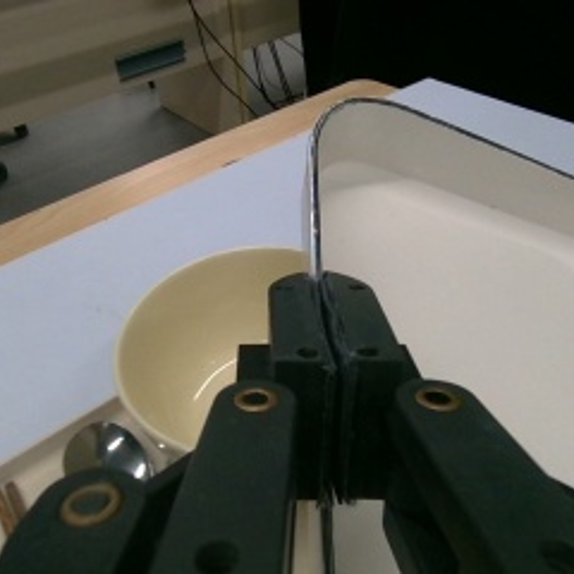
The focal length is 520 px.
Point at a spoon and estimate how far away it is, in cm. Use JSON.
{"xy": [104, 448], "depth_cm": 23.9}
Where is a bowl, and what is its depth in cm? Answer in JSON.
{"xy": [197, 316], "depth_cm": 26.9}
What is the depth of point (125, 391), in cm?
20.7
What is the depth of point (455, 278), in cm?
19.1
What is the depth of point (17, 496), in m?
0.244
